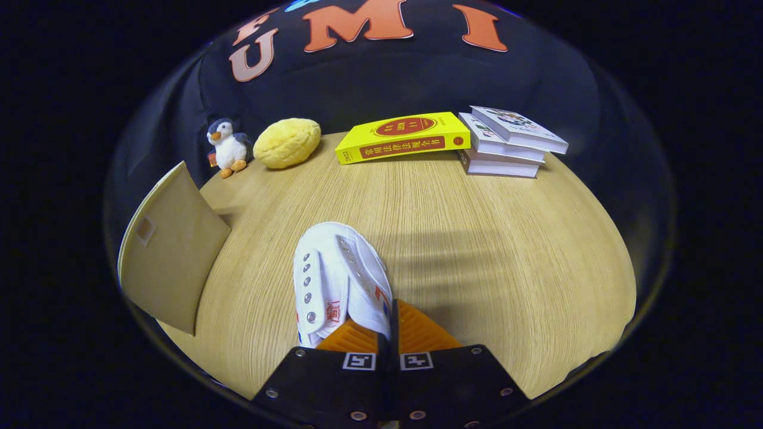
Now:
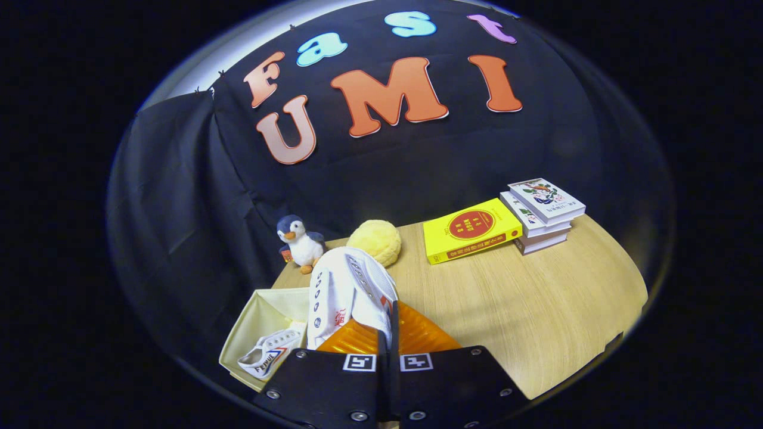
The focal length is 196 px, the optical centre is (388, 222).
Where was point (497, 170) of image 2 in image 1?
[462, 96]
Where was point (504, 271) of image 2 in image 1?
[430, 183]
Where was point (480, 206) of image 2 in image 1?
[425, 115]
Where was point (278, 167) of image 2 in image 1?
[236, 85]
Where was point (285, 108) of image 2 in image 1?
[256, 40]
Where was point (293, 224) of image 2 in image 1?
[221, 125]
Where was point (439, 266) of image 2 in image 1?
[349, 167]
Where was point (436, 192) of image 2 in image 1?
[383, 105]
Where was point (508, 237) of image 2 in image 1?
[448, 144]
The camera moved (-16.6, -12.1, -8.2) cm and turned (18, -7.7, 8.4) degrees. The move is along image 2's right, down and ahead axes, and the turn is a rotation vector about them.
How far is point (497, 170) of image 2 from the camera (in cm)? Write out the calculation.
In image 1: (462, 96)
Lens distortion: too large to triangulate
Depth by eye ≈ 62.3 cm
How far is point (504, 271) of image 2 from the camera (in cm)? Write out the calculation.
In image 1: (430, 183)
Lens distortion: too large to triangulate
Depth by eye ≈ 38.7 cm
